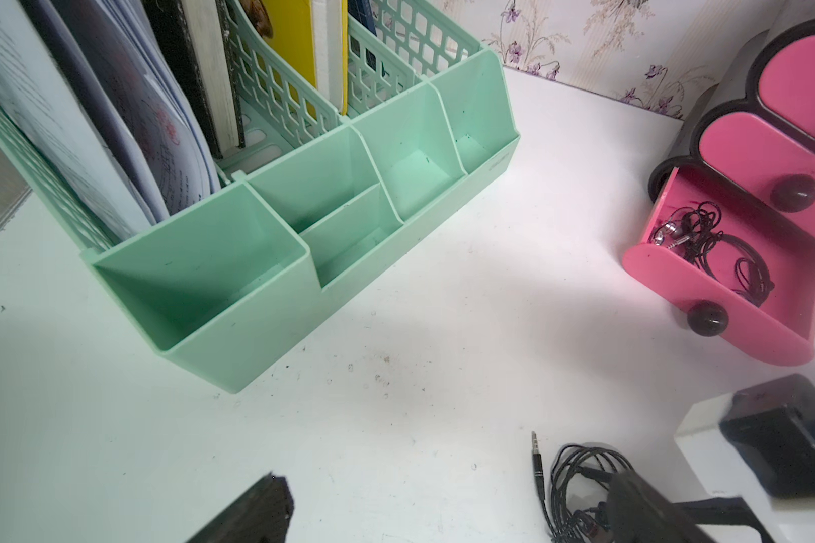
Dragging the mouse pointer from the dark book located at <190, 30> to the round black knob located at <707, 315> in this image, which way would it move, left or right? right
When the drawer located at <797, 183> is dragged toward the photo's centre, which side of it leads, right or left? left
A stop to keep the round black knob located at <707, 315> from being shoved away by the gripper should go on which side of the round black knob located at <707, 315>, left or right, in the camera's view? right
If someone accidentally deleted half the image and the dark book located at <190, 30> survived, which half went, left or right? right
